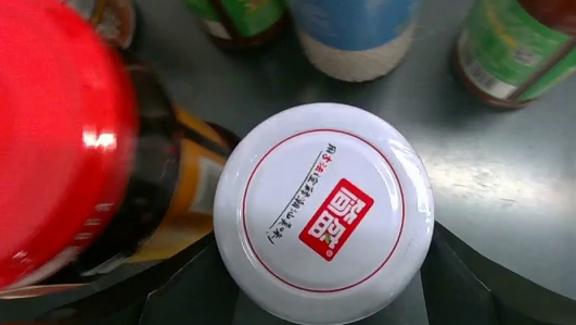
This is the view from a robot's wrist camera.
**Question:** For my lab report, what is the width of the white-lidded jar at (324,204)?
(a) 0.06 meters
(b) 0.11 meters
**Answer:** a

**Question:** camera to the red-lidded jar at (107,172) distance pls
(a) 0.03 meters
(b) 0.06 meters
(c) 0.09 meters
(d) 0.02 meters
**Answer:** c

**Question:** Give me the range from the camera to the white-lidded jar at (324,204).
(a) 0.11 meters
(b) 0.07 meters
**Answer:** a

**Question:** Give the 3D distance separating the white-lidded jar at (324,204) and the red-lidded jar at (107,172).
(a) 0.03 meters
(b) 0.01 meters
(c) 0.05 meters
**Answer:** c

